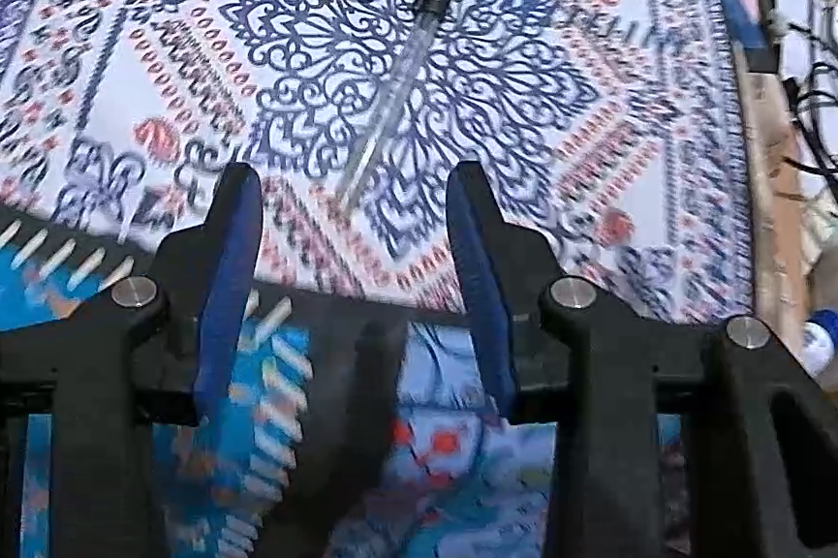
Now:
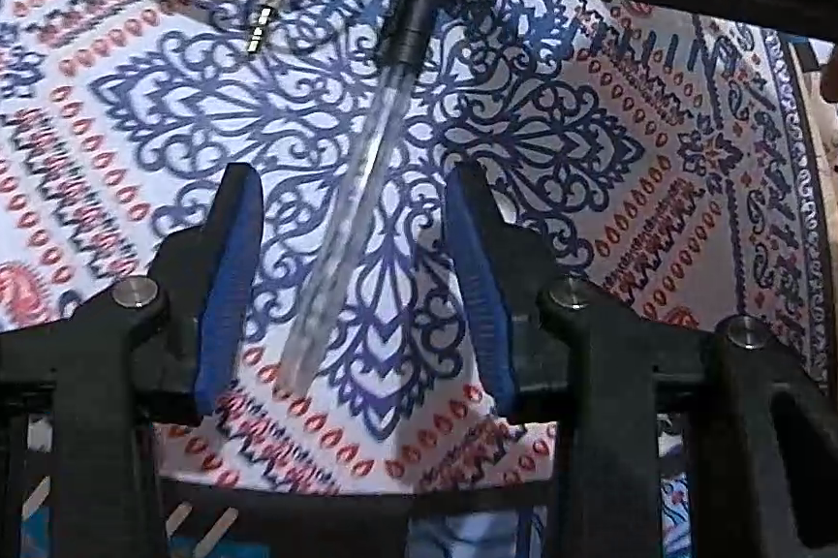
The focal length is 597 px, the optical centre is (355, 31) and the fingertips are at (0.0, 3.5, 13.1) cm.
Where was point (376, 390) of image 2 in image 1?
[396, 224]
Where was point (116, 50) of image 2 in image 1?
out of view
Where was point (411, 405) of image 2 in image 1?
[418, 237]
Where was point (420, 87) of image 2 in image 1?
[442, 31]
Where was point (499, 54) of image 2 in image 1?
[498, 17]
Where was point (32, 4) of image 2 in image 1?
out of view
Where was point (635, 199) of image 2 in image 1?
[588, 127]
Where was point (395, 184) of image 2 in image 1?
[419, 90]
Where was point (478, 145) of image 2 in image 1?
[478, 74]
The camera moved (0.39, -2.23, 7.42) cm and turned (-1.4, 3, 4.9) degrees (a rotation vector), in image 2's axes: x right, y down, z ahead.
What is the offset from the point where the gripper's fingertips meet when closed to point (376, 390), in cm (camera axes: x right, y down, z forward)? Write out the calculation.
Same point in image 1: (396, 224)
Lens distortion: too large to triangulate
Depth by eye: about 11.4 cm
Right of the camera: about 0.5 cm
Down from the camera: about 7.9 cm
From the fingertips = (right, down, depth) - fingertips = (0.5, 7.9, 11.4) - (0.0, 3.5, 13.1) = (0.5, 4.4, -1.7) cm
Between the fingers? no
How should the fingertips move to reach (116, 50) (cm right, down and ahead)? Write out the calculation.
Same point in image 1: out of view, so can't triangulate
Depth by eye: about 14.2 cm
Right of the camera: about -6.0 cm
Down from the camera: about 0.5 cm
From the fingertips = (right, down, depth) - fingertips = (-6.0, 0.5, 14.2) - (0.0, 3.5, 13.1) = (-6.0, -3.0, 1.1) cm
Between the fingers? no
